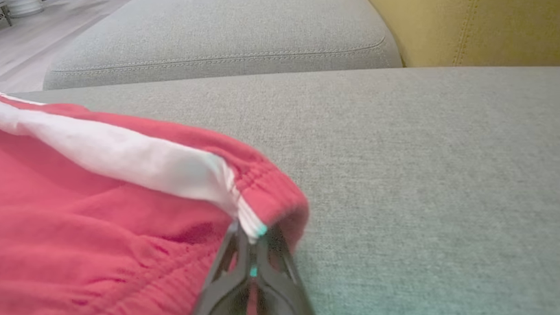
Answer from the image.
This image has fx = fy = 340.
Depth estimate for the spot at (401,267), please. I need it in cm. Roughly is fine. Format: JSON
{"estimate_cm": 12}

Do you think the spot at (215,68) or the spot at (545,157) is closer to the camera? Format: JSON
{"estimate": "spot at (545,157)"}

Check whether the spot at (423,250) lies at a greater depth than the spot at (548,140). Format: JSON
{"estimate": false}

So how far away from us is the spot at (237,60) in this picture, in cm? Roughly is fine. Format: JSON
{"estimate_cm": 48}

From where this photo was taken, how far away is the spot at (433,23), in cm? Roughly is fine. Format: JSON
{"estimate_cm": 46}

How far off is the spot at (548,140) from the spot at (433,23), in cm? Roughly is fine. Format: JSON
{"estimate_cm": 32}

